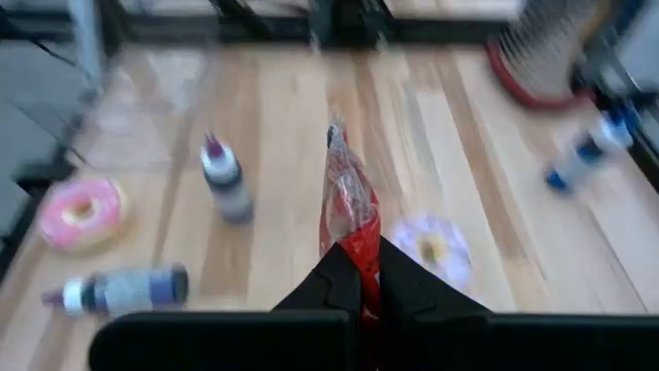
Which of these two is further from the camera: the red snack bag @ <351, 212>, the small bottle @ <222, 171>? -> The small bottle
